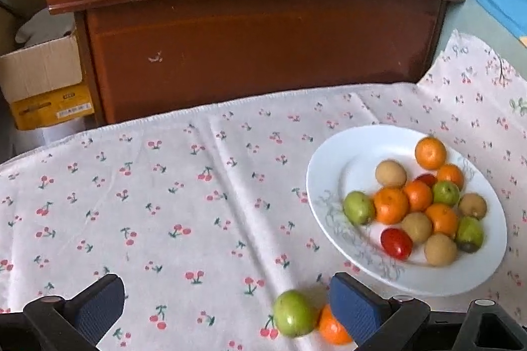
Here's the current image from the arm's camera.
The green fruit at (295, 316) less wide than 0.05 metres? Yes.
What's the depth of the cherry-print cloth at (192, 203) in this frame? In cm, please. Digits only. 32.5
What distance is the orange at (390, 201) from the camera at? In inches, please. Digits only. 11.5
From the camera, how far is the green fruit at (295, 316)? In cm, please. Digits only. 22.7
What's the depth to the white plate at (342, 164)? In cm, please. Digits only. 34.9
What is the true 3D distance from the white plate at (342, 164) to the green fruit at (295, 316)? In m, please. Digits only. 0.174
